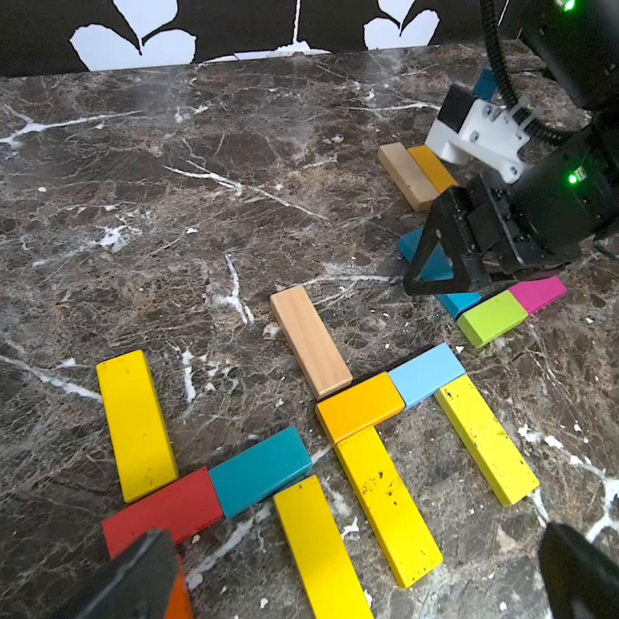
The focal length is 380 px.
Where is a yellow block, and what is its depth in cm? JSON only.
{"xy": [329, 578], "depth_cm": 22.0}
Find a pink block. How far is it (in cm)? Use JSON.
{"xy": [535, 294], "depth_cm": 36.1}
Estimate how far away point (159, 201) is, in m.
0.354
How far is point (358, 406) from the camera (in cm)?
27.4
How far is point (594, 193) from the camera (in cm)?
21.2
